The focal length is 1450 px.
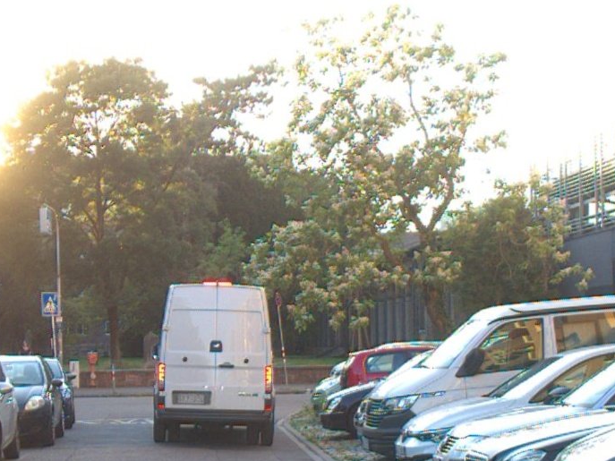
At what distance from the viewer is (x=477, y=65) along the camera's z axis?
5084cm

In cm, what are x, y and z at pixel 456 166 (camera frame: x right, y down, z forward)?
(491, -201, 4856)

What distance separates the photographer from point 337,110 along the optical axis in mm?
50052

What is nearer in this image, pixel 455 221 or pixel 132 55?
pixel 455 221

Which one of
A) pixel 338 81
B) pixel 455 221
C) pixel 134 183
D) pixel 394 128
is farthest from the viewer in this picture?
pixel 134 183

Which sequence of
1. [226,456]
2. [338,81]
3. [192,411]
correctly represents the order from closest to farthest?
1. [226,456]
2. [192,411]
3. [338,81]

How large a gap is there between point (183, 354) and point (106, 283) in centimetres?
4540

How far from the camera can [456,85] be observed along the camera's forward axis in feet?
170

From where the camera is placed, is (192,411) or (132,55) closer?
(192,411)

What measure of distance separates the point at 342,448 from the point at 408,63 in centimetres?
2910

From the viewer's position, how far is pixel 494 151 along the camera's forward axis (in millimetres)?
50262

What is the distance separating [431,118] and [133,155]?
22151mm

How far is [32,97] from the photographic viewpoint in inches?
2750

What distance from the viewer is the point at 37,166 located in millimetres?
67086

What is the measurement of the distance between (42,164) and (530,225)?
74.1 ft

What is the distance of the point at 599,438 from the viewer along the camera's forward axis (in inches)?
360

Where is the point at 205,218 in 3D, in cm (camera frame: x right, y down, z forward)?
(-527, -58, 7468)

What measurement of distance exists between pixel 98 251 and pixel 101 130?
20.3 feet

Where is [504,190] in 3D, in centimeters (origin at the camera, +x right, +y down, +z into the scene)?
(708, -135, 5297)

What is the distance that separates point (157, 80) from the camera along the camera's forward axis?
7279cm

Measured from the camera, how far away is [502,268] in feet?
202

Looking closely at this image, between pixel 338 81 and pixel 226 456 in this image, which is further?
pixel 338 81

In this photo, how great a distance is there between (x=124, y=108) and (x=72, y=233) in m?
6.27
